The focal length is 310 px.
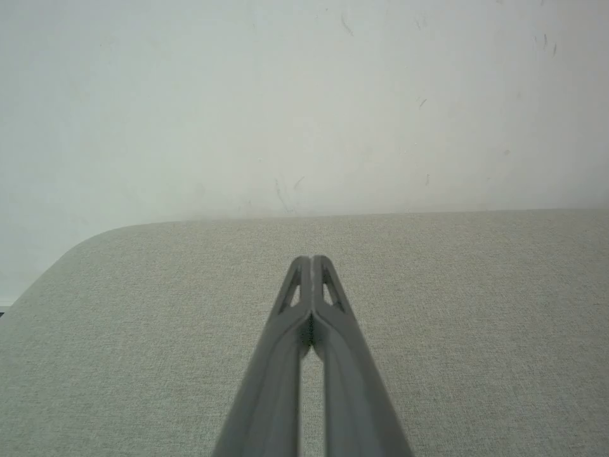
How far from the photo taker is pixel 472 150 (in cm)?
50.0

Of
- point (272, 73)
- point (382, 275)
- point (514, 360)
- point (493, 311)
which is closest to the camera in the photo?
point (514, 360)

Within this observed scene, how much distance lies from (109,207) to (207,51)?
0.357 meters

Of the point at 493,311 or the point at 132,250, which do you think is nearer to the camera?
the point at 493,311

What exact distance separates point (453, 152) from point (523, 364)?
1.240 feet

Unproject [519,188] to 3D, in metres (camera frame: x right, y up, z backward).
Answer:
(0.385, 0.071, -0.534)

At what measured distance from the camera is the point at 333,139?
50.6 centimetres

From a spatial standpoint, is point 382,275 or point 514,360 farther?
point 382,275

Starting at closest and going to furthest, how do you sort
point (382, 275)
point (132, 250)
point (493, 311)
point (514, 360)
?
point (514, 360)
point (493, 311)
point (382, 275)
point (132, 250)

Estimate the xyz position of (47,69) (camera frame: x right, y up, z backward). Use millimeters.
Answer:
(-393, 242, -469)

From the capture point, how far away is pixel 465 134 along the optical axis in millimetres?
486

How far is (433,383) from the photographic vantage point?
0.211 meters

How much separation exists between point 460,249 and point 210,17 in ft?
1.440

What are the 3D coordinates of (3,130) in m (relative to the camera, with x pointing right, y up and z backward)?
(-0.516, 0.168, -0.529)

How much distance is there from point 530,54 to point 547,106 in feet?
0.293

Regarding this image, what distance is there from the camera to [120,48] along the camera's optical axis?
44.7 centimetres

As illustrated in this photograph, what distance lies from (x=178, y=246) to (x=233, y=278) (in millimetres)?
113

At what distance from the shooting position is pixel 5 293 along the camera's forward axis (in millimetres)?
771

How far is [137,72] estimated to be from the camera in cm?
46.4

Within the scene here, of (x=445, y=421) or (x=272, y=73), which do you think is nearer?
(x=445, y=421)

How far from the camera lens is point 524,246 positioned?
1.099ft

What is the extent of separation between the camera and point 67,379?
0.818ft

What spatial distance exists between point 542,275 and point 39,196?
2.653 ft
